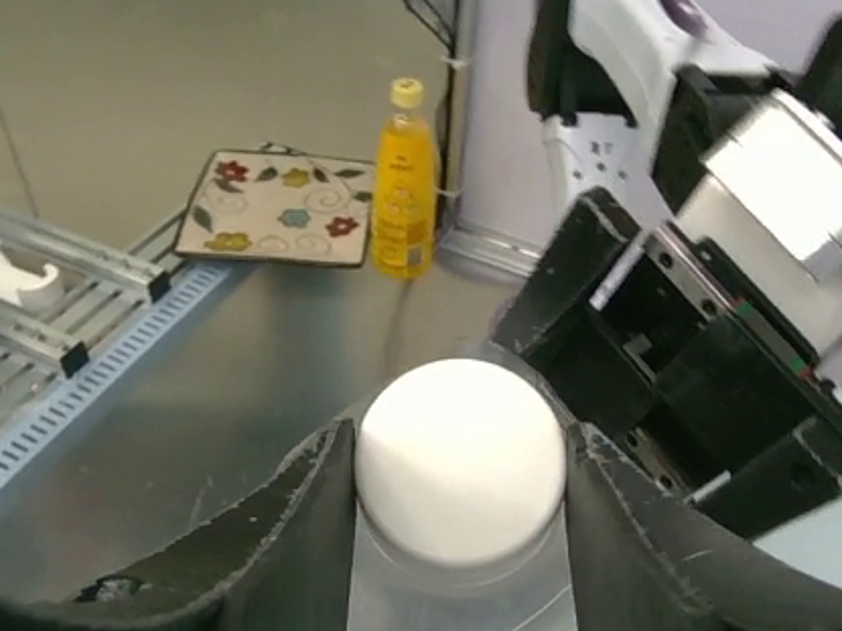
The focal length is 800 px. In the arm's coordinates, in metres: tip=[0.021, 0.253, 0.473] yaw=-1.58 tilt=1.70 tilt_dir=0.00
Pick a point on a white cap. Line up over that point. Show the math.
White cap: at (459, 455)
Going straight down, the gripper lands at: (465, 433)
Error right in the picture ≈ -0.002 m
Error up in the picture ≈ -0.011 m
Picture right, in the arm's axes = (cos(yaw), sin(yaw)) = (cos(-1.58), sin(-1.58)) = (-0.009, -1.000)
Picture up, in the arm's axes = (-sin(yaw), cos(yaw)) = (1.000, -0.009)
Move = error right × picture right + error up × picture up = -0.002 × (-0.009, -1.000) + (-0.011) × (1.000, -0.009) = (-0.011, 0.002) m
Goal = tip + move = (0.021, 0.253) + (-0.011, 0.002) = (0.010, 0.255) m
Length of the move = √((-0.011)² + 0.002²) = 0.011 m
Lined up already (within 0.02 m)? 0.011 < 0.02, so yes
